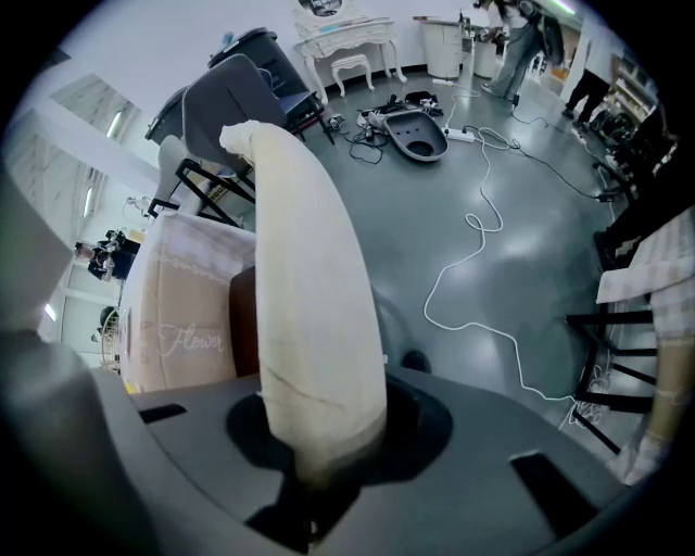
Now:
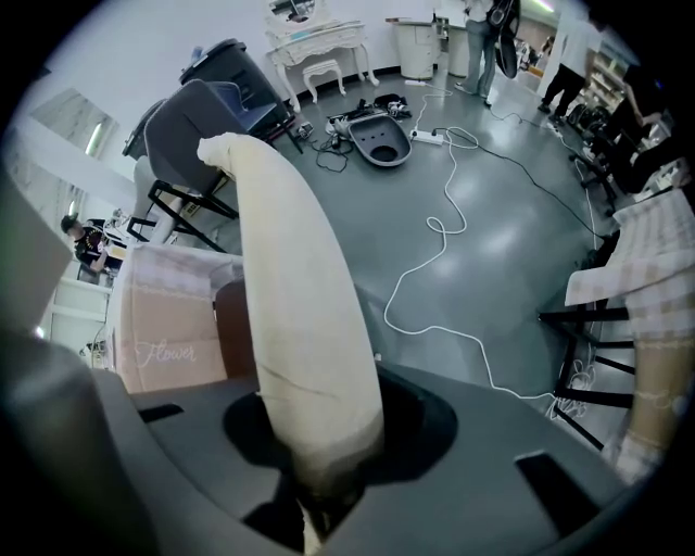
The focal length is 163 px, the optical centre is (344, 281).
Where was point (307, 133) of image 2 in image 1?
[339, 124]
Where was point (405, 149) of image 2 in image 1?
[441, 145]
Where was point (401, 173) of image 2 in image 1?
[437, 168]
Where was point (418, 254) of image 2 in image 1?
[458, 250]
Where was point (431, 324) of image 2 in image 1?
[470, 320]
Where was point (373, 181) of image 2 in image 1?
[409, 175]
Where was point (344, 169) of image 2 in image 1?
[380, 162]
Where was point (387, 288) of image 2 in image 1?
[427, 282]
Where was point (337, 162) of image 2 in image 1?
[372, 154]
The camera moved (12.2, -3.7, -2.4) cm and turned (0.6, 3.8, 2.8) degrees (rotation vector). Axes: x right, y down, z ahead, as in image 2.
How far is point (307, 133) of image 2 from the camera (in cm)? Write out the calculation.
Same point in image 1: (339, 124)
Lens distortion: too large to triangulate
Depth by eye ≈ 103.5 cm
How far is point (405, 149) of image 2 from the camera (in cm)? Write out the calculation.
Same point in image 1: (441, 145)
Lens distortion: too large to triangulate
Depth by eye ≈ 78.3 cm
